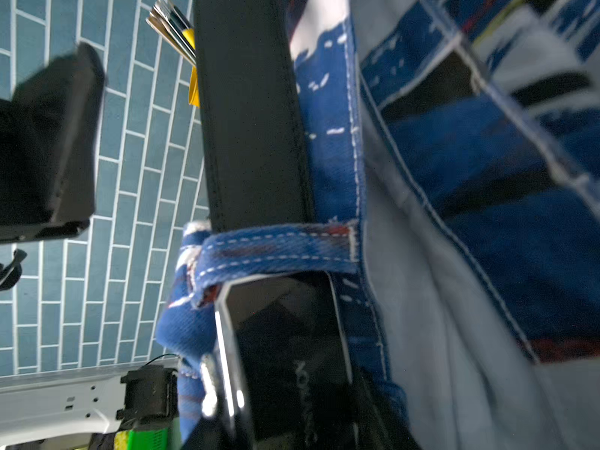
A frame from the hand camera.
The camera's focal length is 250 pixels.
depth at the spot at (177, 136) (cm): 58.7
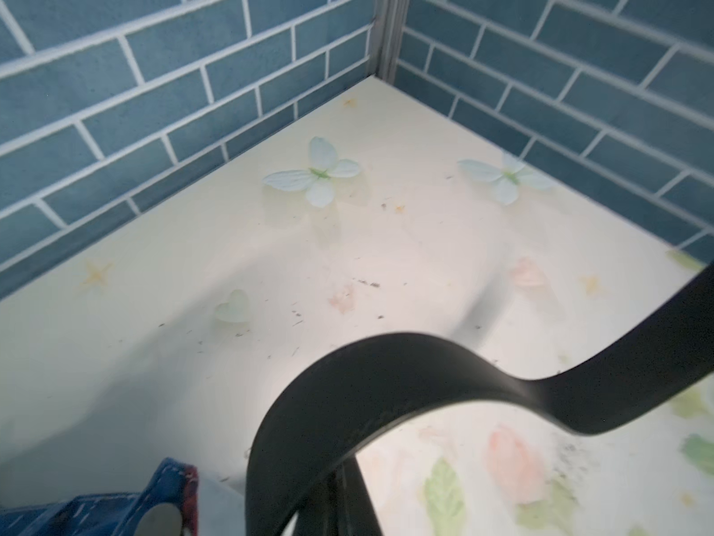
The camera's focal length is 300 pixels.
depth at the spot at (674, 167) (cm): 36.0
